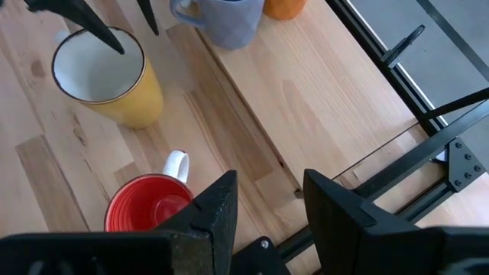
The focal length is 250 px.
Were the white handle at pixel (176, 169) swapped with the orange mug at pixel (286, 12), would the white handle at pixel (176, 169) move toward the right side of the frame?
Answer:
yes
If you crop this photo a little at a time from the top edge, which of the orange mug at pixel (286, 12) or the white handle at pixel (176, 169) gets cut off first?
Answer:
the orange mug
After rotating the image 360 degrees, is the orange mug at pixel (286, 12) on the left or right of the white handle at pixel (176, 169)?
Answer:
right
